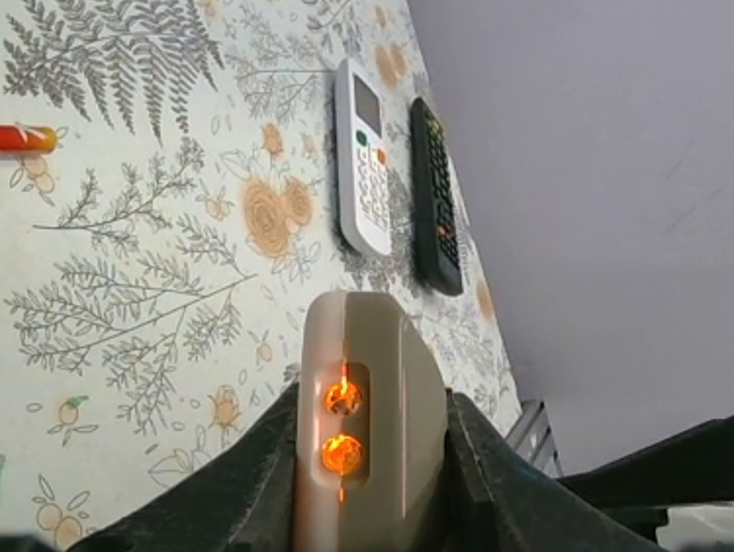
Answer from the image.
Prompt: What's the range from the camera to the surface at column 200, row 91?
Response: 39.9cm

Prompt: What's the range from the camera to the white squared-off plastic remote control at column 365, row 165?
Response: 51.3cm

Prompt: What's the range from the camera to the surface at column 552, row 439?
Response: 82.2cm

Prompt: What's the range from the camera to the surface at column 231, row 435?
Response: 35.1cm

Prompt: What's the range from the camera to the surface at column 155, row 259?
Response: 33.6cm

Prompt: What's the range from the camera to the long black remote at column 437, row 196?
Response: 63.7cm

